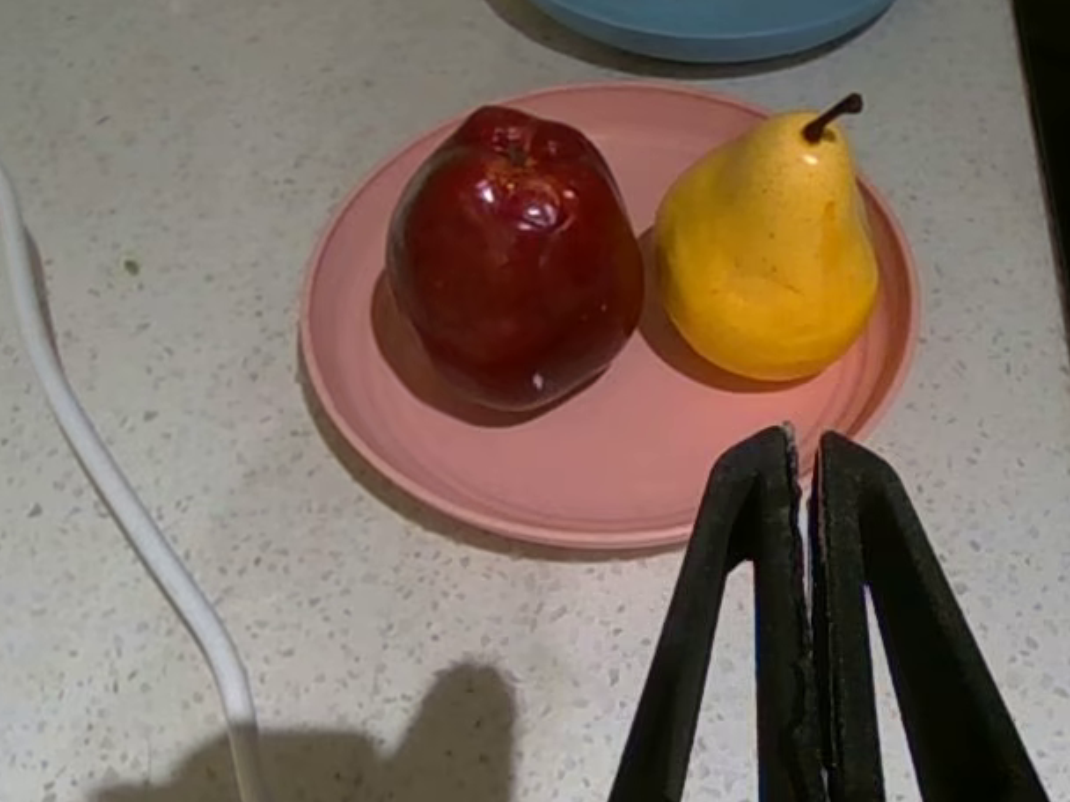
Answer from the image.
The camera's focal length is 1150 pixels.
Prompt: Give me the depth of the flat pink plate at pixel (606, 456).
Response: 14.2 inches

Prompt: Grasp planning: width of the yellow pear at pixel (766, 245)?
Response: 2.5 inches

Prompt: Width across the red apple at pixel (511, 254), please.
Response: 3.0 inches

